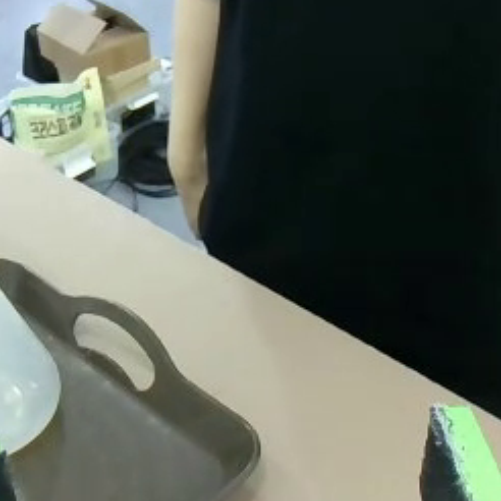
Width-wise, the cardboard box near 102,37 comes in at thirty-three centimetres.
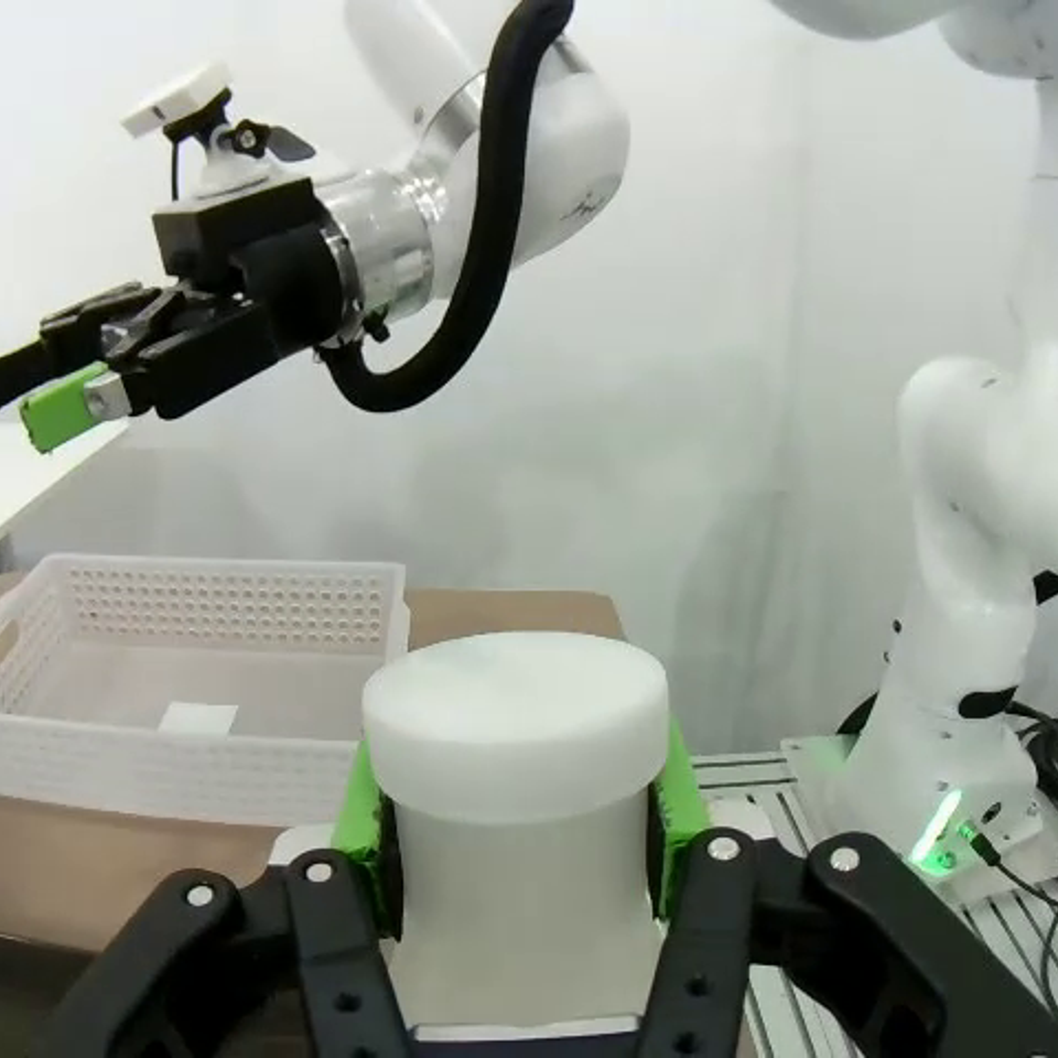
Width-wise, the cap near 512,726 comes in at five centimetres.
